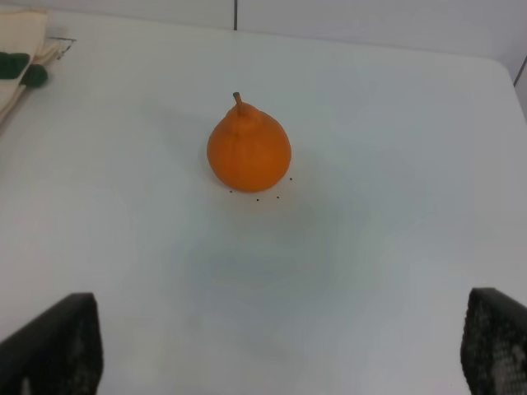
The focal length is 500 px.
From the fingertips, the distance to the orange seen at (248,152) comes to 343 mm.
